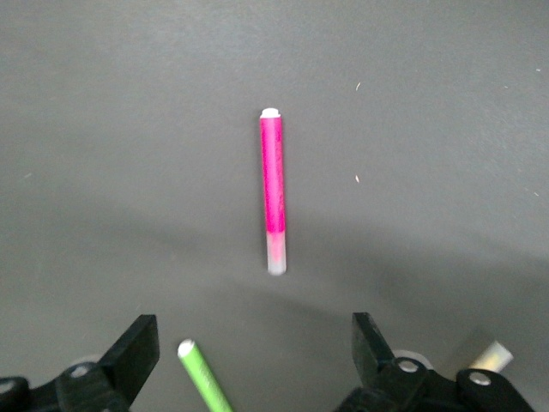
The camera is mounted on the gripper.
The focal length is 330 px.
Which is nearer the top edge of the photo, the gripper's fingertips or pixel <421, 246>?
pixel <421, 246>
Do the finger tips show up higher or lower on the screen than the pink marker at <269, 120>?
lower
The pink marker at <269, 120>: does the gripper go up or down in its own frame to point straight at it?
up
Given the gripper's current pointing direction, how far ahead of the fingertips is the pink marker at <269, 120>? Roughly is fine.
10 cm
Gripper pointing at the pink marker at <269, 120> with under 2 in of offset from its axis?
no
